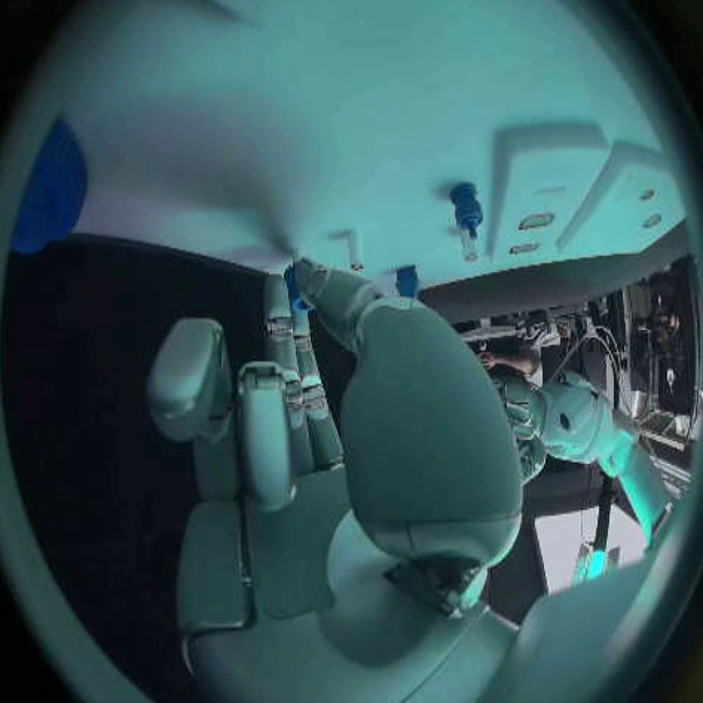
Is the point at [461, 257] in excess of 66 millimeters from the lens?
yep
Estimate how far from the lens the point at [400, 208] is.
around 97 millimeters
am i right that the point at [247, 269] is further from camera than the point at [223, 244]
yep
Tell me the distance between the camera and the point at [503, 326].
around 1247 millimeters
Would the point at [238, 177] be more than 40 millimeters from the camera in this shot?
yep
